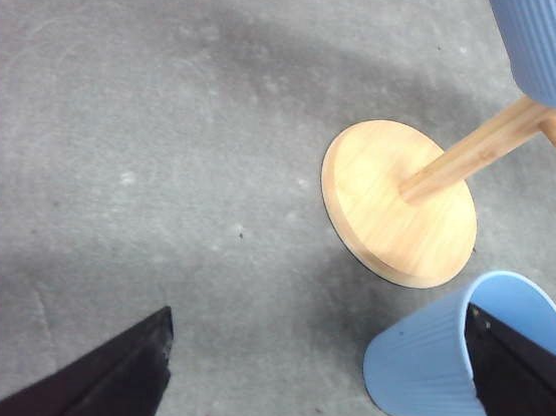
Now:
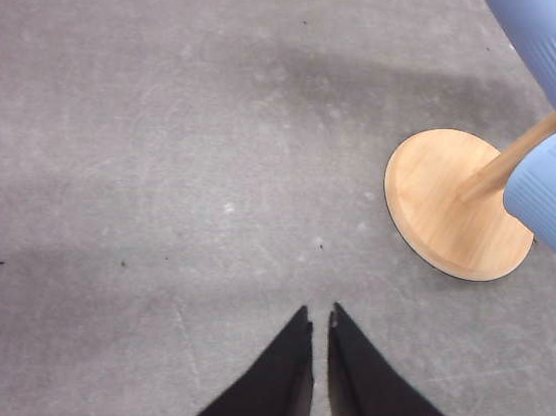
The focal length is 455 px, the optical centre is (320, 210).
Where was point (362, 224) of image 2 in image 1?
[292, 214]
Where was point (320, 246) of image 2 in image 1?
[240, 234]
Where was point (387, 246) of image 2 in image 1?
[319, 241]
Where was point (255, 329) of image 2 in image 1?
hidden
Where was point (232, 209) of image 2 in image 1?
[132, 179]
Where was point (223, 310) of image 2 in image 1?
[104, 304]
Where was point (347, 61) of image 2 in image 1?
[291, 34]
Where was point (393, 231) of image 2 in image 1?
[327, 225]
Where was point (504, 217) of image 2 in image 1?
[446, 220]
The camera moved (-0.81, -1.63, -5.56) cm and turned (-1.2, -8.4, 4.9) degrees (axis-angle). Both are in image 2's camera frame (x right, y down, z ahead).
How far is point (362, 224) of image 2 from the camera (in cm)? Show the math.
Match in image 1: (292, 214)
Lens distortion: small
Corrected for the turn = (292, 214) rotated by (1.2, 8.4, -4.9) degrees = (359, 204)
Shift in y = 204 - 224 = -20 px
Pixels from centre = 204 - 210 = -6 px
Depth = (focal length * move down - pixels from centre * move ahead) / shift = (455 * (-1.63) - (-6) * (-5.56)) / (-20) = (-741.65 - 33.36) / (-20) = -775.01 / (-20) = 38.8 cm
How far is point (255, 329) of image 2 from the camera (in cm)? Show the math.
Match in image 1: hidden, so can't triangulate
Estimated depth ≈ 32.9 cm
